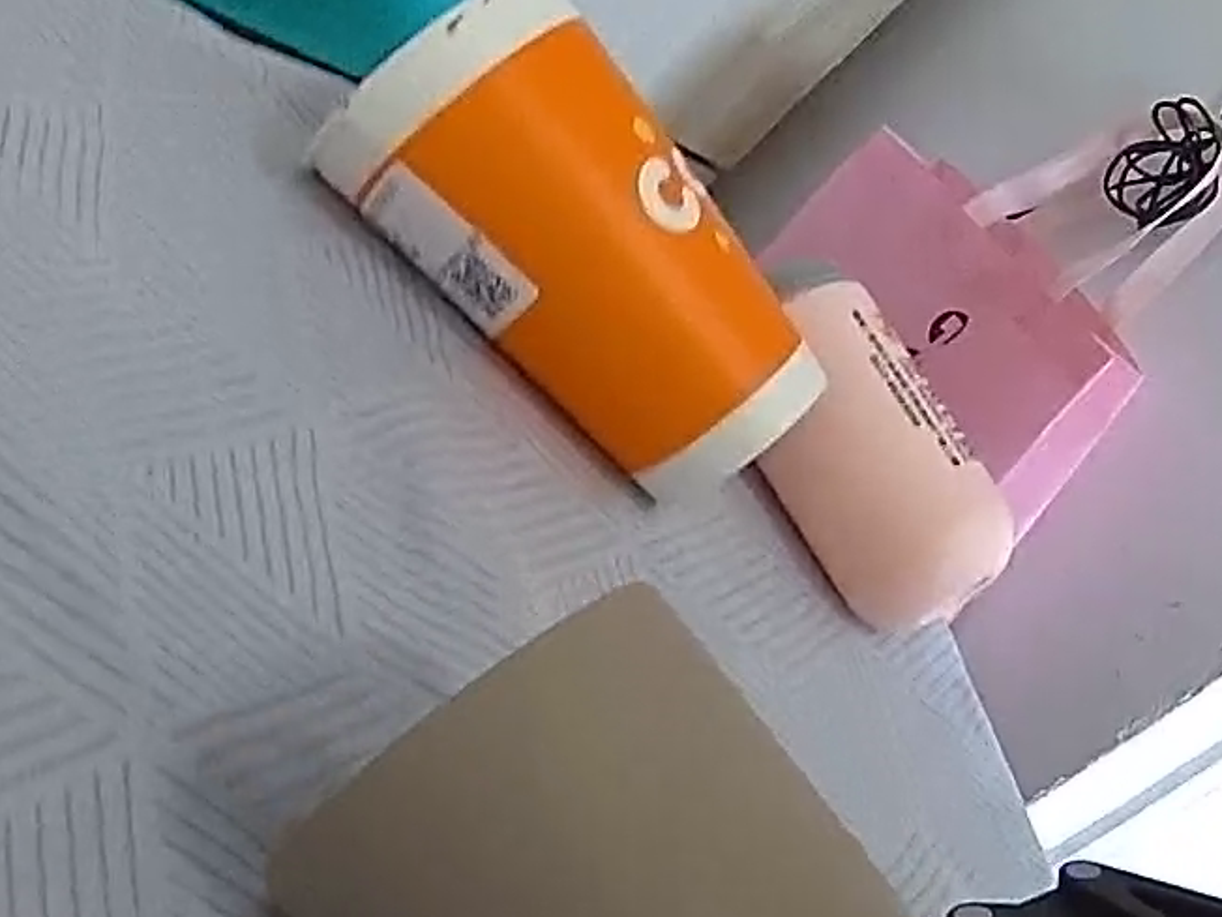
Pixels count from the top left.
Question: Which side of the image centre is crowded by the pink gift bag at [1011, 287], right or left?
Answer: right

Question: Would the centre of the photo get closer to the pink gift bag at [1011, 287] if the pink gift bag at [1011, 287] were nudged slightly rightward?
Answer: no

